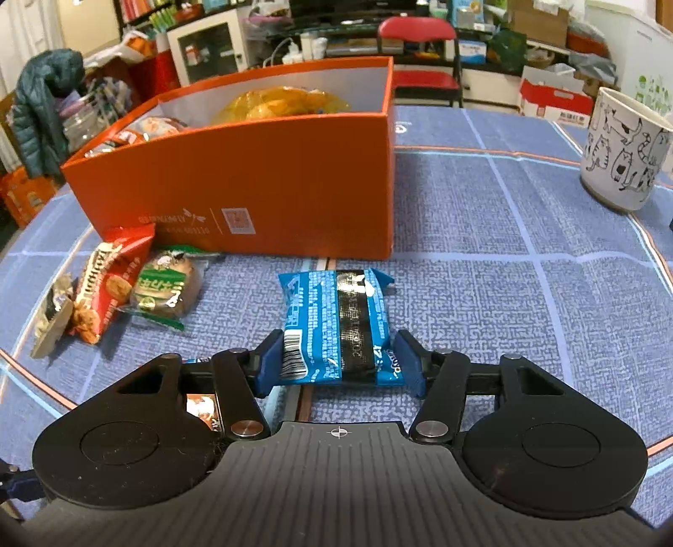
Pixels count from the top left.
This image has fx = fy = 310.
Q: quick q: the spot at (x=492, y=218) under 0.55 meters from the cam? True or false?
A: true
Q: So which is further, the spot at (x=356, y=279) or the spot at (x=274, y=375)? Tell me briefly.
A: Farther: the spot at (x=356, y=279)
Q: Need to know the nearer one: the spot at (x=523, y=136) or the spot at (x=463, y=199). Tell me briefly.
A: The nearer one is the spot at (x=463, y=199).
